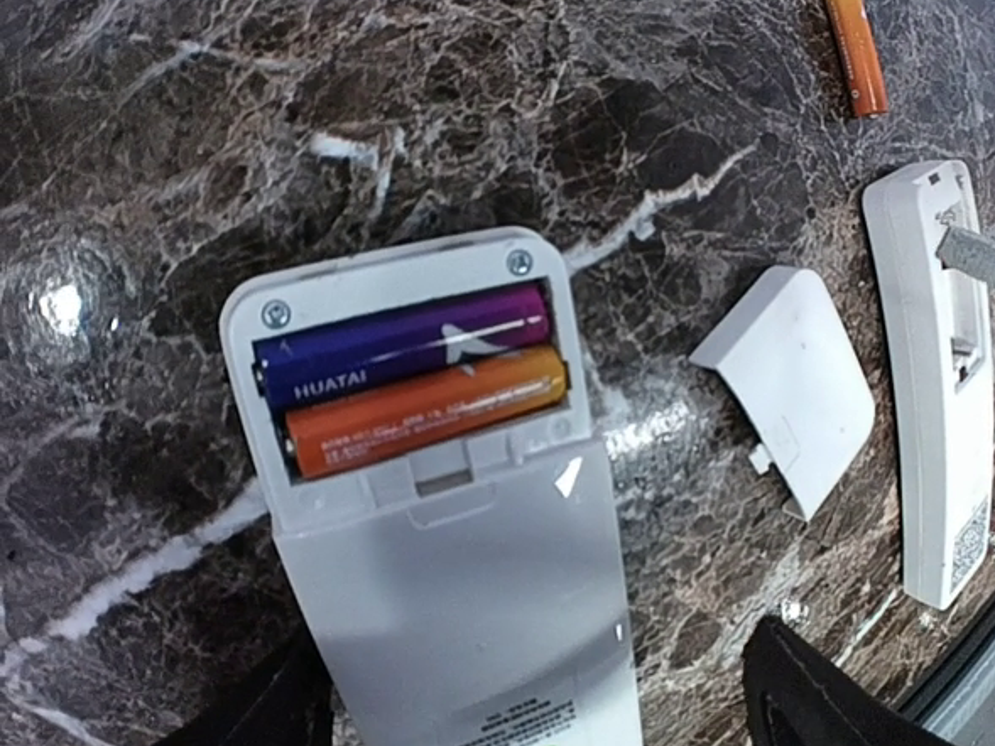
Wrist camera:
Pushing the long narrow white plastic remote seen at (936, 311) to the orange cylindrical battery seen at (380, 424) moves it, in depth from the camera, closer
Horizontal side of the long narrow white plastic remote where the fingertips appear: left
the on-screen vertical direction for getting the orange cylindrical battery to the long narrow white plastic remote is up
direction to move the orange cylindrical battery to reach the long narrow white plastic remote, left or right: right
